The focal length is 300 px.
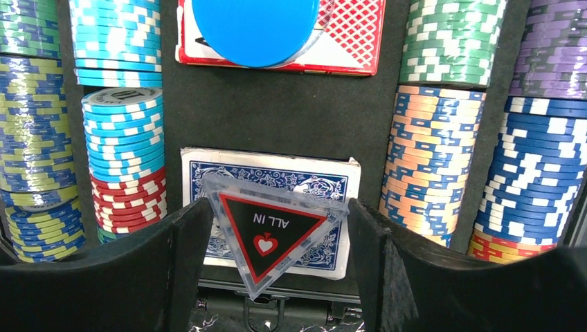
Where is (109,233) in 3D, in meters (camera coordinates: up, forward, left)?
(-0.034, 0.156, 0.097)

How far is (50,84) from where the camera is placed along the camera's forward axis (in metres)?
0.147

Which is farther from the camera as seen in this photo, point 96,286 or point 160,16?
point 160,16

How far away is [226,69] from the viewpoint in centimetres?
14.3

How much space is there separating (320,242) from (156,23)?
0.436 feet

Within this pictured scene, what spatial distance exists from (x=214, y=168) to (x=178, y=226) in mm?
48

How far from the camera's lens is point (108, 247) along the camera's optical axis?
81 millimetres

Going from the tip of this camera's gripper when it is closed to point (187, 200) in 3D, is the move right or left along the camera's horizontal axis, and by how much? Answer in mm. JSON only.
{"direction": "left", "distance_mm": 48}

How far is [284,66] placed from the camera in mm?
133

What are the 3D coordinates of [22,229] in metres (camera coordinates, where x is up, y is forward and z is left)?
(-0.032, 0.159, 0.145)

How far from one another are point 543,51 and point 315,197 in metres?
0.117

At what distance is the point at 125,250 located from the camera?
0.080 meters

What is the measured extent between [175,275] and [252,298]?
0.072 meters

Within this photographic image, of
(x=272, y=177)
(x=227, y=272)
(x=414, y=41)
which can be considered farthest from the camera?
(x=227, y=272)

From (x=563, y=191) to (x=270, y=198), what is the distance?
133mm

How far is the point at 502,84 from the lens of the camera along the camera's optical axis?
0.137 meters

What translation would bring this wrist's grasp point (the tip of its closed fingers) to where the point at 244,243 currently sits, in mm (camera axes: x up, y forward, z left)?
(-20, 2, 17)

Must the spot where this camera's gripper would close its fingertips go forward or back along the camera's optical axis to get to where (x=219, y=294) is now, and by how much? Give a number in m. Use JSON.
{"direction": "forward", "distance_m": 0.069}

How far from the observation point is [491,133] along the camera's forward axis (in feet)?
0.470

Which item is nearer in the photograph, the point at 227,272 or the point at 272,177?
the point at 272,177

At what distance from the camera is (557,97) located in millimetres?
124

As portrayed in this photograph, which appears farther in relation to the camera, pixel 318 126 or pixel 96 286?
pixel 318 126

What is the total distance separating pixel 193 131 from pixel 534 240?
0.174 metres

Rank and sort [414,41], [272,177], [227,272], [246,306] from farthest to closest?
[246,306] > [227,272] > [272,177] > [414,41]

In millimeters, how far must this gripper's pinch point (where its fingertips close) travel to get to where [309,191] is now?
17

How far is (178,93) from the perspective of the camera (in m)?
0.148

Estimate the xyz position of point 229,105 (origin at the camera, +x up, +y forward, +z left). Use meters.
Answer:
(0.031, 0.148, 0.032)
